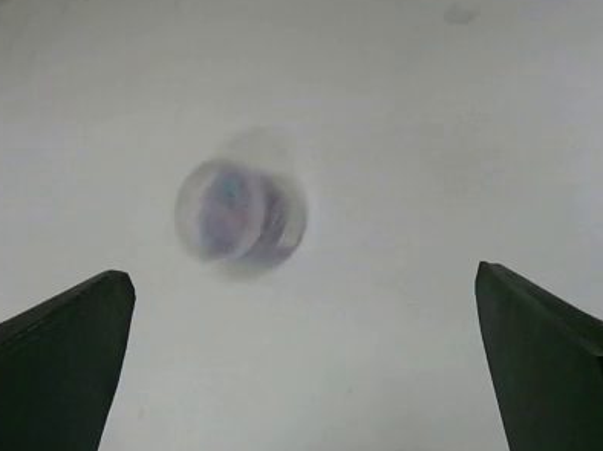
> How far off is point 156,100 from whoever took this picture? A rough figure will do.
Somewhere near 46 centimeters.
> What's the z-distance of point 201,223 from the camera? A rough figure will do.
Close to 37 centimeters.
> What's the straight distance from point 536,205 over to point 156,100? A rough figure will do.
Around 29 centimeters, point to point.
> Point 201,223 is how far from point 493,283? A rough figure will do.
Just about 26 centimeters.
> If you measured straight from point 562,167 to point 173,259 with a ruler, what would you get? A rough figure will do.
It comes to 26 centimeters.
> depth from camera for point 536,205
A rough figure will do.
Looks like 30 centimeters.
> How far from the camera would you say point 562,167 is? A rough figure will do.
Depth: 30 centimeters.
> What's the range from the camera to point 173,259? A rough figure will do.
About 43 centimeters from the camera.
